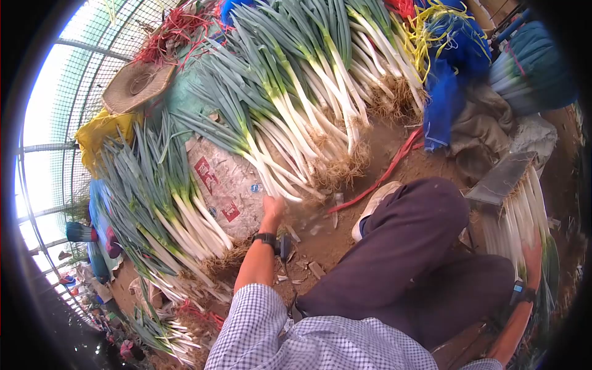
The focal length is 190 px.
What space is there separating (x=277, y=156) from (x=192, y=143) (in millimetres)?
467

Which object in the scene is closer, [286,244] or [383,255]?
[383,255]

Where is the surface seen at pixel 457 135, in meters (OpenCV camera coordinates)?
(0.601, -0.219, 0.547)

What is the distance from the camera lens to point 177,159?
2.476 ft

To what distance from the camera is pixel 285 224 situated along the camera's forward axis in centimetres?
73.8

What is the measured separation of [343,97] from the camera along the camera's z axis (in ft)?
1.839

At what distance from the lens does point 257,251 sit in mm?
420

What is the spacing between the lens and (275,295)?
31.6cm

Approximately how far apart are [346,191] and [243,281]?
46.4cm

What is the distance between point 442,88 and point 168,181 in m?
1.135

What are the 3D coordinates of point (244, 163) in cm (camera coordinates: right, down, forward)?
(-24.7, -11.2, 74.4)

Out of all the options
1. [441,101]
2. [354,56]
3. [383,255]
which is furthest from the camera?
[354,56]

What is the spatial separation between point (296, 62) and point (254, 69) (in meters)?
0.159

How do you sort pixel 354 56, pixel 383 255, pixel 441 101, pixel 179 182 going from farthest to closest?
pixel 179 182
pixel 354 56
pixel 441 101
pixel 383 255

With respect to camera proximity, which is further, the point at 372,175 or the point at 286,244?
the point at 286,244

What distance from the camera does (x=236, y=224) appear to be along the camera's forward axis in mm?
789

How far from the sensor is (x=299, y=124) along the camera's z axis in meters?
0.600

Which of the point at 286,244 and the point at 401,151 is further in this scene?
the point at 286,244

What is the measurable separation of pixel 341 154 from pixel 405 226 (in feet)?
1.317

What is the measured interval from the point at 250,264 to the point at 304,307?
15.6 cm

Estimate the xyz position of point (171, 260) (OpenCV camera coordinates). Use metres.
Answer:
(-0.637, 0.333, 0.698)

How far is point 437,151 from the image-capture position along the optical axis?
61.4cm

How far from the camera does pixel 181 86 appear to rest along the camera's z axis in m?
0.775
